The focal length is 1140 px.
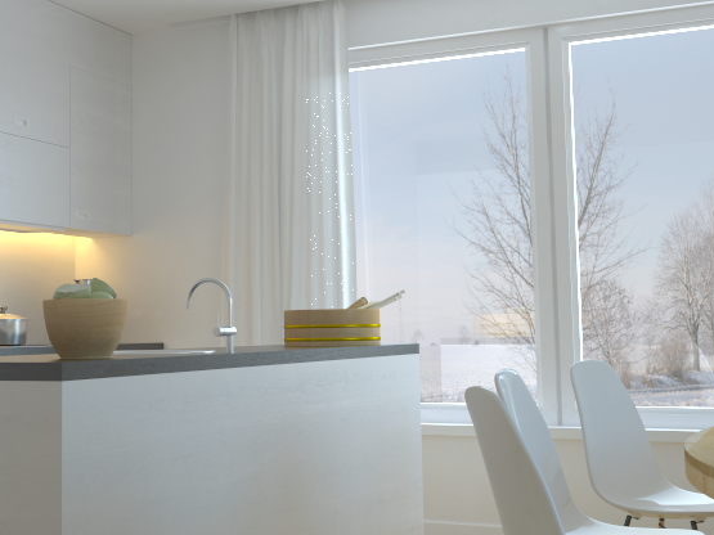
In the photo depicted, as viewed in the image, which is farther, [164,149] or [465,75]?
[164,149]

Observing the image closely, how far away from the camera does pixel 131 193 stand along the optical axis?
249 inches

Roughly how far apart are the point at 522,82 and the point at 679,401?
1.67 m

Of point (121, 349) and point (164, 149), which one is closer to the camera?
point (121, 349)

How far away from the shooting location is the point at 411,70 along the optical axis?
5856 millimetres

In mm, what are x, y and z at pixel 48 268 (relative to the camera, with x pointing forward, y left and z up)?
(6206, 1713, -5)

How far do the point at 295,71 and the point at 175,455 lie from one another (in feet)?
11.3

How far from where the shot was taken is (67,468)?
238 centimetres

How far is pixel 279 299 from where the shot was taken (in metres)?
5.87

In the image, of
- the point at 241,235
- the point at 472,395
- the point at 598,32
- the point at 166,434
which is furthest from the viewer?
the point at 241,235

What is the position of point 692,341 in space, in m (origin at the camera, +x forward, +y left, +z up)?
(5.32, -1.51, -0.33)

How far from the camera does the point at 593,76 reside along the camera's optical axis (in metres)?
5.52

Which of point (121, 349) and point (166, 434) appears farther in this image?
point (121, 349)

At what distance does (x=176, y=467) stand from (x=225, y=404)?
0.30 meters

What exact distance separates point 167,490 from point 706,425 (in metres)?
3.20

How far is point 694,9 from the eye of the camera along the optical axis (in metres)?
5.34

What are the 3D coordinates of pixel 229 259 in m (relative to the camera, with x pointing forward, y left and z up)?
(5.99, 0.67, 0.04)

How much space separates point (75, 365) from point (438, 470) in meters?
3.44

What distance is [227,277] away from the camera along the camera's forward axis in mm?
5995

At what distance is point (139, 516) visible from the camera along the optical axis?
2.63 m

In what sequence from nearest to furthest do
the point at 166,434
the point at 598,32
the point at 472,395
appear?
the point at 472,395, the point at 166,434, the point at 598,32

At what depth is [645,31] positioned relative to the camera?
5.43 meters

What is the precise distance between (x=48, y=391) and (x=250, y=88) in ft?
12.6
